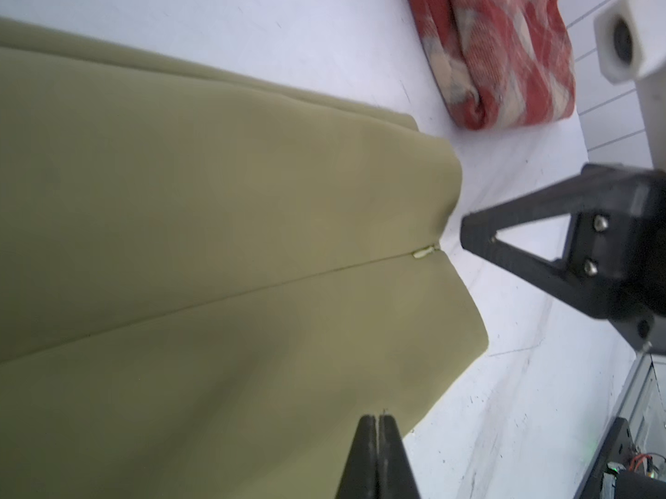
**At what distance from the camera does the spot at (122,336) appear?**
The camera is 11.3 centimetres from the spot at (122,336).

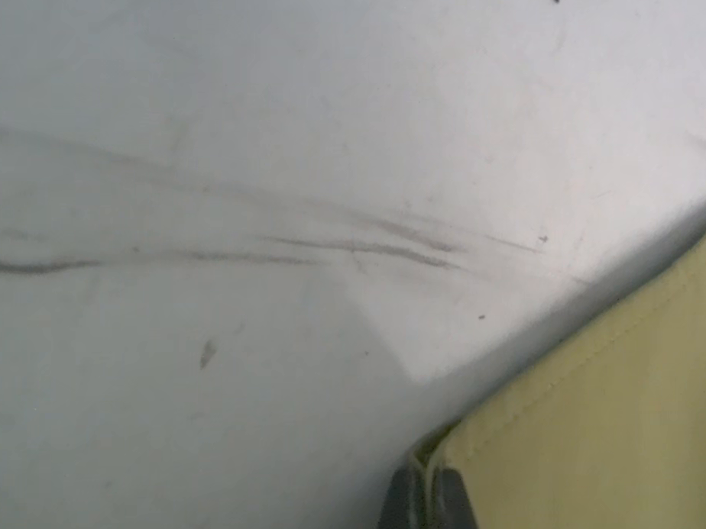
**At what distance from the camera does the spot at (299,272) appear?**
The camera is 8.9 centimetres from the spot at (299,272).

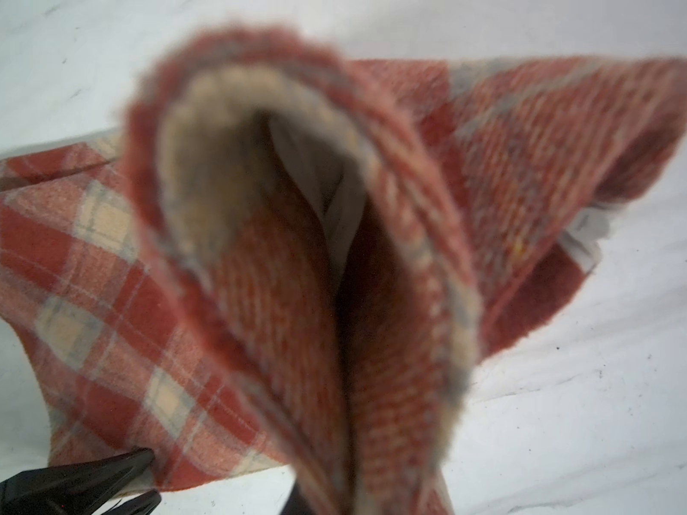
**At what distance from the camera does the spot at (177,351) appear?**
The camera is 22.9 centimetres from the spot at (177,351).

